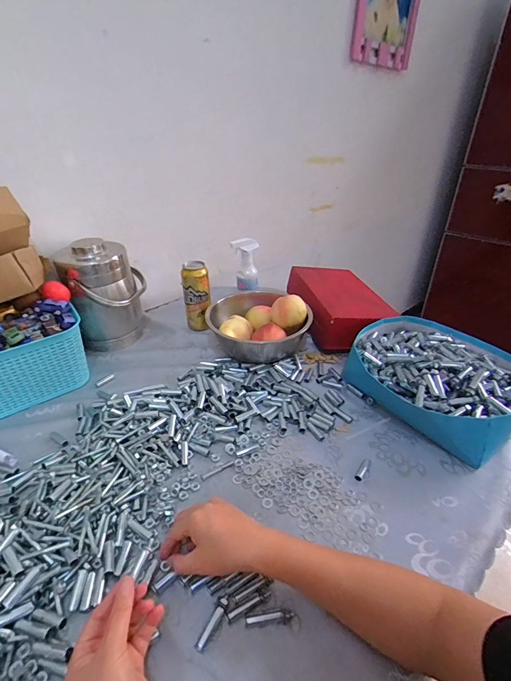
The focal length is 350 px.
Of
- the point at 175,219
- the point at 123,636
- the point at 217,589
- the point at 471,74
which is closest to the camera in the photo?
the point at 123,636

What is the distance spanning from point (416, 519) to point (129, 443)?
0.440 metres

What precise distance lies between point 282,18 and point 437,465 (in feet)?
4.010

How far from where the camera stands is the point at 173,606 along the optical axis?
39.8 cm

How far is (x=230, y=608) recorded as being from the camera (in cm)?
38.7

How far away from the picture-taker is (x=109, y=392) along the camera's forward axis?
2.241 feet

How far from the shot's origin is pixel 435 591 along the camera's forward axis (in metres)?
0.339

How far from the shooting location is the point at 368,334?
0.706 metres

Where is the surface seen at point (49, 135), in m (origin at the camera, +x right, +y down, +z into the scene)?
(-0.459, -0.456, 0.769)

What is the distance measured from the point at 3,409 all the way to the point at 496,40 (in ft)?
6.902

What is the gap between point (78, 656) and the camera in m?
0.313

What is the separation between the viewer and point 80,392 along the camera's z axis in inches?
27.29

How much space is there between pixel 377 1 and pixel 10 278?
4.487 ft

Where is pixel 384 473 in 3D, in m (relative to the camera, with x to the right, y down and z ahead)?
(0.202, 0.209, 0.542)

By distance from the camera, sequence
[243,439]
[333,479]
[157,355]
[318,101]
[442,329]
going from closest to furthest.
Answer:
[333,479] < [243,439] < [442,329] < [157,355] < [318,101]

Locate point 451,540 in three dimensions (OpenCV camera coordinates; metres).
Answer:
(0.258, 0.264, 0.454)

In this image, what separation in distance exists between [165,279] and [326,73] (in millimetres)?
876

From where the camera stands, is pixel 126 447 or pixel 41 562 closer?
pixel 41 562

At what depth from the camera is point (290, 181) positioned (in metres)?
1.251

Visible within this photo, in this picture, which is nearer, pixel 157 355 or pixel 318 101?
pixel 157 355

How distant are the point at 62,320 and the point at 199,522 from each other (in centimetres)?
46.9

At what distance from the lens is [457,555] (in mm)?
439

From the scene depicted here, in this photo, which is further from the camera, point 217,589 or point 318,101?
point 318,101
